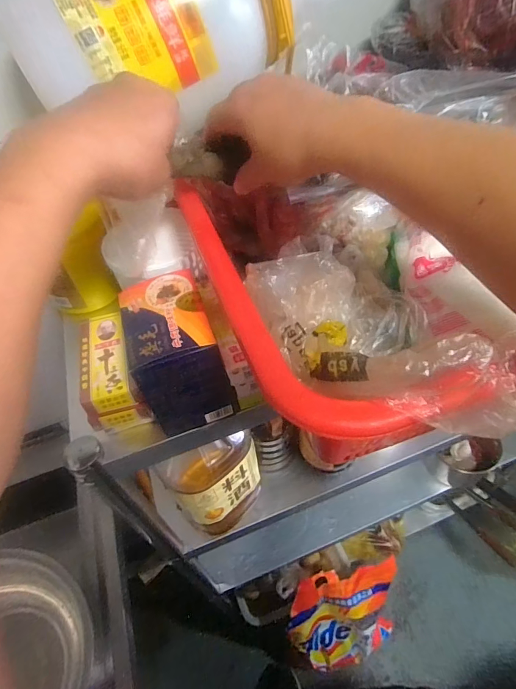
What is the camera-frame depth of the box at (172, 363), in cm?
41.4
